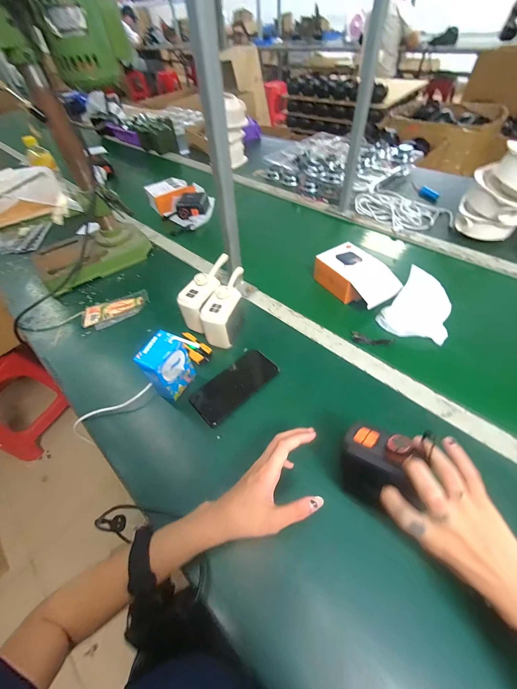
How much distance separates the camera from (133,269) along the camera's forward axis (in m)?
0.742

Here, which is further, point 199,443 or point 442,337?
point 442,337

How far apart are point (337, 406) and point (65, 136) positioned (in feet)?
2.554

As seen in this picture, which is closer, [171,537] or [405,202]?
[171,537]

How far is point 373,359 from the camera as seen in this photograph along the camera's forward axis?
500mm

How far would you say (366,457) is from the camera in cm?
29.4

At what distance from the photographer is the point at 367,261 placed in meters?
0.592

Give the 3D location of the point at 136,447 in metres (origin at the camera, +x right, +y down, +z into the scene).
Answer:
(-0.200, 0.169, 0.441)

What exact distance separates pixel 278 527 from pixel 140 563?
0.157 m

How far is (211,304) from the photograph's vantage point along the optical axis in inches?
19.30

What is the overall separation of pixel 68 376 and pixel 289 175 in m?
0.956

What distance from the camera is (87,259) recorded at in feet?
2.276

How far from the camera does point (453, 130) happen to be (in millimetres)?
1381

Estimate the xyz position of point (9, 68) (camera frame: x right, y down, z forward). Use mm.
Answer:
(-451, -499, 487)

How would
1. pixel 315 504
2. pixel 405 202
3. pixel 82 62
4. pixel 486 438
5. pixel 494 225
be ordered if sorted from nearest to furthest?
1. pixel 315 504
2. pixel 486 438
3. pixel 82 62
4. pixel 494 225
5. pixel 405 202

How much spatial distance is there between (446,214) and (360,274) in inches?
17.66

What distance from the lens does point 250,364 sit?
49.4 cm

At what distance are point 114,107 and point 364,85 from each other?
4.761 ft

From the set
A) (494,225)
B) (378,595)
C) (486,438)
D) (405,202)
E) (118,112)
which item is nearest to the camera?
(378,595)

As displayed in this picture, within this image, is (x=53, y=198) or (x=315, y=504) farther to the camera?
(x=53, y=198)

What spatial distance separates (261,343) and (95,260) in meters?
0.519

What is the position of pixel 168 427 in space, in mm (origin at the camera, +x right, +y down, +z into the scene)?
(-151, 139, 450)

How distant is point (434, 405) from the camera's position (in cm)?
44.0
